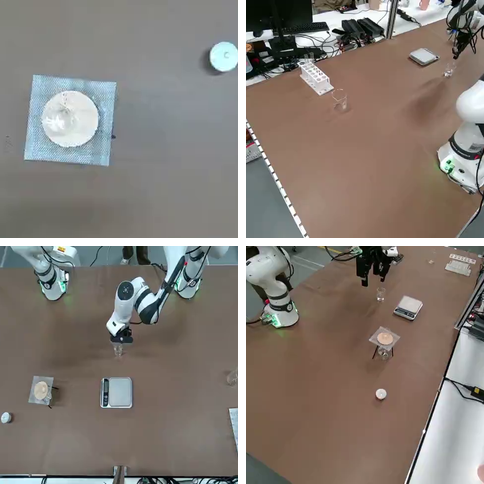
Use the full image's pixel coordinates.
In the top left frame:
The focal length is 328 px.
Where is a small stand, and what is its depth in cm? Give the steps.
Location: (71, 118)
Endpoints: (41, 119), (98, 119)
Size in the image = 98 - 41 = 57 px
Actual size ~ 8.3 cm
Depth = focal length * actual size / size in the image = 328 * 8.3 / 57 = 47.8 cm
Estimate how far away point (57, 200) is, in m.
0.616
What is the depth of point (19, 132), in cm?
61.6
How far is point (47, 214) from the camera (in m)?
0.616
